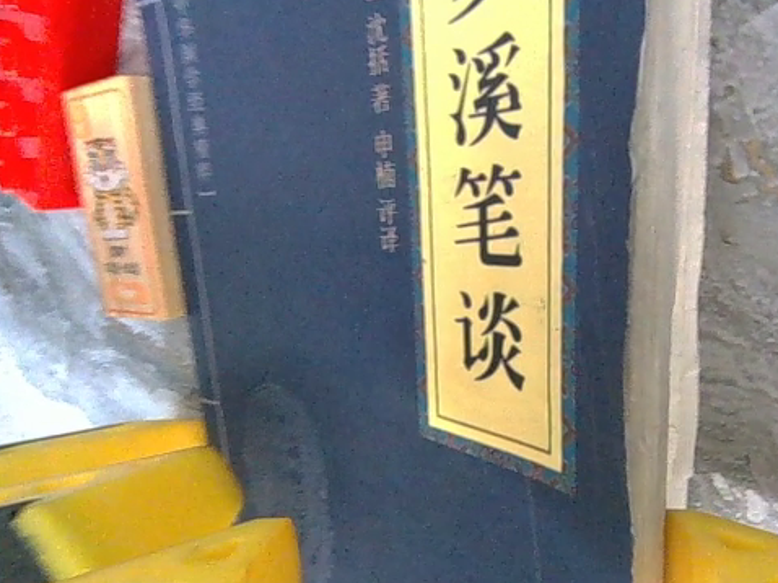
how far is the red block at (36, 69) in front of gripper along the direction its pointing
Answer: 10.3 centimeters.
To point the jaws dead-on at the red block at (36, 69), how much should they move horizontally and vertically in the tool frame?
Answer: Left by 11.2 centimeters, up by 5.8 centimeters.
